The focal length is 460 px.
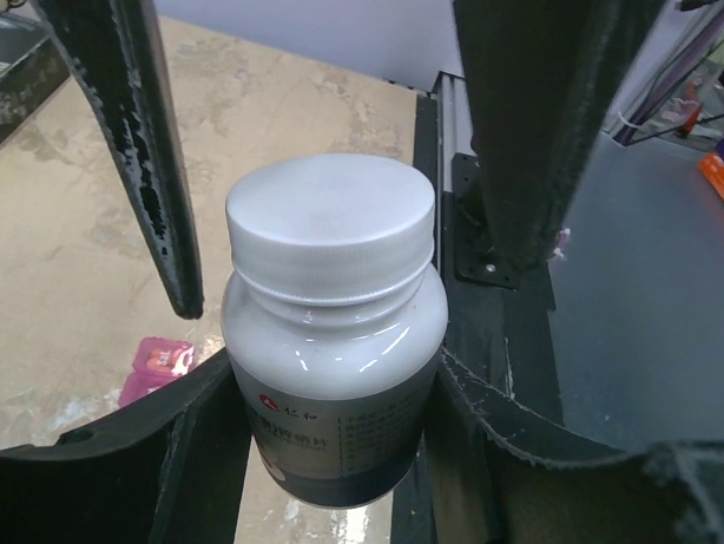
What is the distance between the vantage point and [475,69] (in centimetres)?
10.5

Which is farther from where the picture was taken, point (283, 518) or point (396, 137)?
point (396, 137)

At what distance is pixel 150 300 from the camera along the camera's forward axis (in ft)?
1.267

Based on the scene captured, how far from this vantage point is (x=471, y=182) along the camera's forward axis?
1.833 ft

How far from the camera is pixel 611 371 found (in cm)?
45.2

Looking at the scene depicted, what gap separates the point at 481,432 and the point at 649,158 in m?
0.793

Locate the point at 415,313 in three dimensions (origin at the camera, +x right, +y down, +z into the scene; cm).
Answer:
(1.1, 0.8, 9.3)

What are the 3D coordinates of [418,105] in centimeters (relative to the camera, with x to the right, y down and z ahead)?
(8.1, -23.9, 66.0)

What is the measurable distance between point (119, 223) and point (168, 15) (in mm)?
420

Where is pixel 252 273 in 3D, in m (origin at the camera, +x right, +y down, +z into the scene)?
(-0.019, 0.000, 0.079)

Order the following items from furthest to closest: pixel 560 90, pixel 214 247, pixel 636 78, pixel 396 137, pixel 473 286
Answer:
pixel 636 78 > pixel 396 137 > pixel 473 286 > pixel 214 247 > pixel 560 90

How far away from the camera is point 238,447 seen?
120mm

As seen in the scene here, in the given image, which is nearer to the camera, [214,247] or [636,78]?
[214,247]

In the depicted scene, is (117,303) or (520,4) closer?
(520,4)

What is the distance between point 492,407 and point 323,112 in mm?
560

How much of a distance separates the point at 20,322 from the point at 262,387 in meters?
0.353

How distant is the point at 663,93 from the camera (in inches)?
26.20

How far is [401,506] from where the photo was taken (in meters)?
0.341

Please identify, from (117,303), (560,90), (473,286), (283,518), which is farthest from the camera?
(473,286)

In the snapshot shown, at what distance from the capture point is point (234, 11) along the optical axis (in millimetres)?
659

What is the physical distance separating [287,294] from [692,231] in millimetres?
725

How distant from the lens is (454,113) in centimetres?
66.0

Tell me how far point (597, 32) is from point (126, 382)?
1.120 ft
